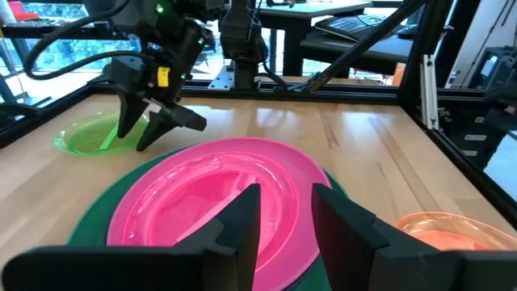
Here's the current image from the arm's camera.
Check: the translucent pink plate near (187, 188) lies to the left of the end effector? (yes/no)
yes
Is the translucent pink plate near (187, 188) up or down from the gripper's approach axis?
down
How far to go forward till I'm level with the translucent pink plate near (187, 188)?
5.6 in
